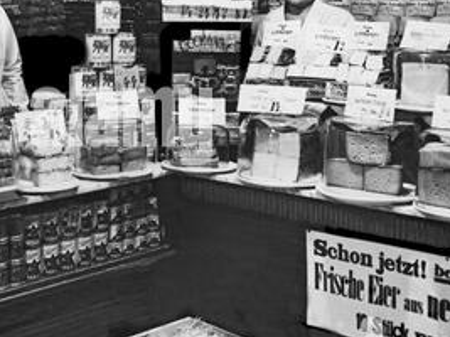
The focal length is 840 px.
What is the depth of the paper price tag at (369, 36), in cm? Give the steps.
Edges: (349, 36), (389, 36)
True size: about 17.2 cm
Size in pixels = 389 - 349 = 40 px
Depth = focal length * true size / size in pixels = 840 * 17.2 / 40 = 361.2 cm
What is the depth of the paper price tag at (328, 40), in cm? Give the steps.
Edges: (300, 37), (349, 40)
True size: about 21.5 cm
Size in pixels = sqrt((349 - 300)^2 + (40 - 37)^2) = 49 px
Depth = focal length * true size / size in pixels = 840 * 21.5 / 49 = 368.6 cm
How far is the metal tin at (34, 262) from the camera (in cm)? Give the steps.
Edges: (33, 248), (33, 280)
True size: about 13.4 cm
Size in pixels = 280 - 248 = 32 px
Depth = focal length * true size / size in pixels = 840 * 13.4 / 32 = 351.8 cm
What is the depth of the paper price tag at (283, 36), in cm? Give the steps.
Edges: (262, 33), (298, 33)
True size: about 16.7 cm
Size in pixels = 298 - 262 = 36 px
Depth = focal length * true size / size in pixels = 840 * 16.7 / 36 = 389.7 cm
